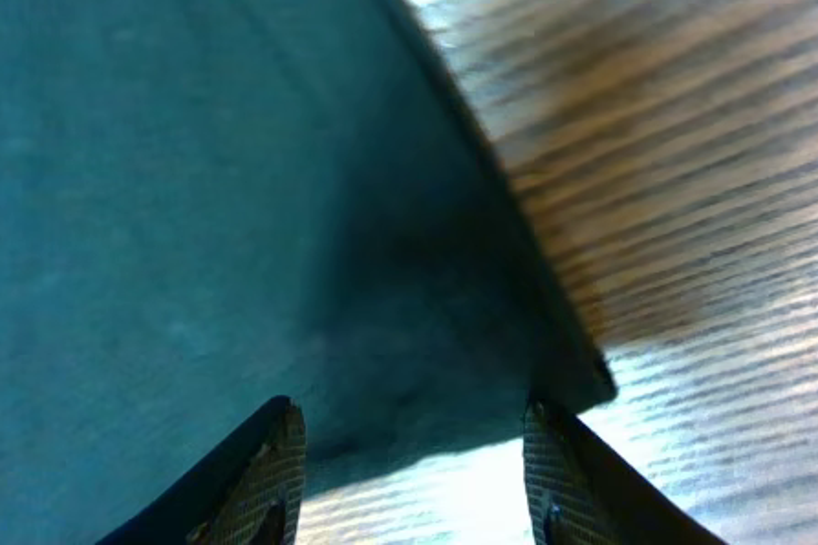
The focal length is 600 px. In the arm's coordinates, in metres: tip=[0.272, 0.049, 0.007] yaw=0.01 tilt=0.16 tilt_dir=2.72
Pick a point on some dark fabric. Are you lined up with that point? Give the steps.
Dark fabric: pixel (174, 218)
Where the gripper would land: (425, 365)
Error right in the picture: about -0.047 m
Error up in the picture: about 0.025 m
Picture right, in the arm's axes = (cos(yaw), sin(yaw)) = (cos(0.01), sin(0.01)) = (1.000, 0.010)
Picture up, in the arm's axes = (-sin(yaw), cos(yaw)) = (-0.010, 1.000)
Move = error right * picture right + error up * picture up = -0.047 * (1.000, 0.010) + 0.025 * (-0.010, 1.000) = (-0.047, 0.025) m
Goal = tip + move = (0.272, 0.049) + (-0.047, 0.025) = (0.225, 0.074) m
Length of the move = sqrt((-0.047)^2 + 0.025^2) = 0.053 m
Lined up (within 0.02 m)? 0.053 >= 0.02, so no
